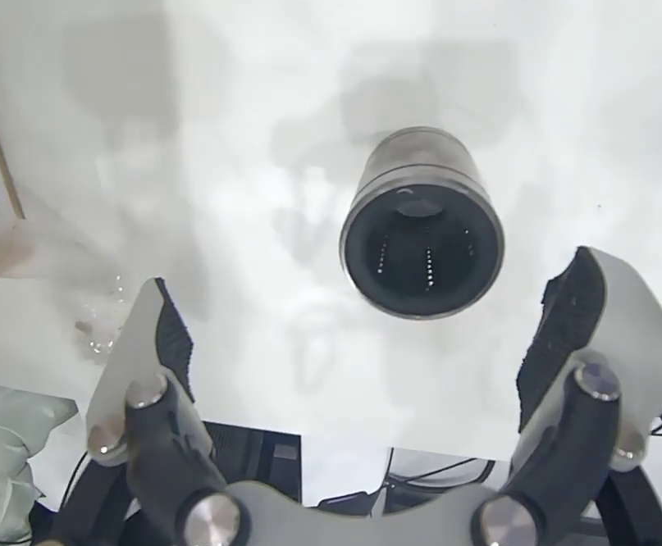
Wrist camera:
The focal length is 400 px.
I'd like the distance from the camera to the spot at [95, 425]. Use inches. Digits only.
3.4
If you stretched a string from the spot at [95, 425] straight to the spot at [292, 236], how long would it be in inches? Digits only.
5.3
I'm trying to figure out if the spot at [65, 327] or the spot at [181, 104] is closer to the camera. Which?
spot at [181, 104]
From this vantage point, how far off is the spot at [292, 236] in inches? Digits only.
8.2
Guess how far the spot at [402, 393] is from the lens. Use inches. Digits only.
10.0
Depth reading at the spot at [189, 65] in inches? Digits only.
6.8
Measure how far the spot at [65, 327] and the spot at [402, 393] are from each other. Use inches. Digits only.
9.1
